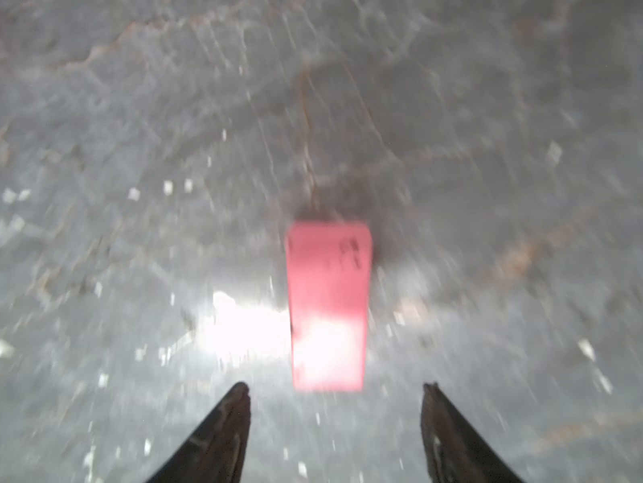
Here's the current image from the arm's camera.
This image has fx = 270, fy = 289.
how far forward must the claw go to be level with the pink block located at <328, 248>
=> 0.017m
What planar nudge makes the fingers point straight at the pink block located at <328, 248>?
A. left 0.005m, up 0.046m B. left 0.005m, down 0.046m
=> A.
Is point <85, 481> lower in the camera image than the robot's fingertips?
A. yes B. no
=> A.
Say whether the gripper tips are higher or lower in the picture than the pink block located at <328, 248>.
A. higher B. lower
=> B.
